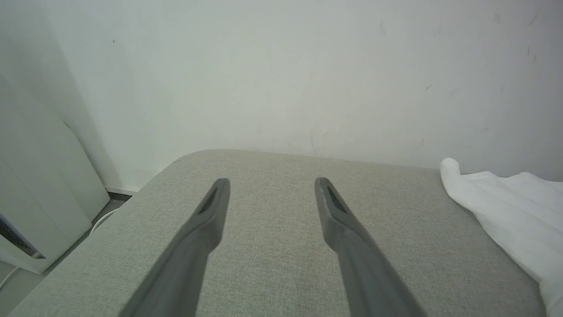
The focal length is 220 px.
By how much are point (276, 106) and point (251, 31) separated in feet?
0.572

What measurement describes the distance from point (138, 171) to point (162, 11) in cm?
54.3

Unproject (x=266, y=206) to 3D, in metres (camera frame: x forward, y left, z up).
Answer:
(0.292, 0.018, -0.073)

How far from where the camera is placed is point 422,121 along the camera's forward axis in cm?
48.3

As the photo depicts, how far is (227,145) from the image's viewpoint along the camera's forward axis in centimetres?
62.8

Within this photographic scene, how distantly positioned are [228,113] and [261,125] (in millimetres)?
94

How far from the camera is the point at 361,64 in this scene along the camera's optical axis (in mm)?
451

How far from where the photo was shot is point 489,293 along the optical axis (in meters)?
0.181

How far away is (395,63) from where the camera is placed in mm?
437

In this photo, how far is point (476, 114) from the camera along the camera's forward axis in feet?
1.481

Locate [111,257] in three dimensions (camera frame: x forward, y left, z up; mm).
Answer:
(244, 194, -122)

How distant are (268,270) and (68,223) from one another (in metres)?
0.803

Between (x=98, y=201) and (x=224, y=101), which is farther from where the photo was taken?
(x=98, y=201)

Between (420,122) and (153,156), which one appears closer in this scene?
(420,122)

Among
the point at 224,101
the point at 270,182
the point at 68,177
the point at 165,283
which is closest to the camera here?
the point at 165,283

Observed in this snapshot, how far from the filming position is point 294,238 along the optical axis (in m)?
0.244

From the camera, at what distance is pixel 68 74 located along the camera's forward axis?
61.0 cm

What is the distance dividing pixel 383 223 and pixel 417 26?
381 mm

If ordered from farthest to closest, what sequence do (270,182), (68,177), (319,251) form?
(68,177), (270,182), (319,251)

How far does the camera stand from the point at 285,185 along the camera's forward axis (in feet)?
1.078

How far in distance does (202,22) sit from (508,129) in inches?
28.26

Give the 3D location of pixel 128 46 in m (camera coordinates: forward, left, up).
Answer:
(0.530, 0.379, 0.269)

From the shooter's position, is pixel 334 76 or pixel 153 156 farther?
pixel 153 156
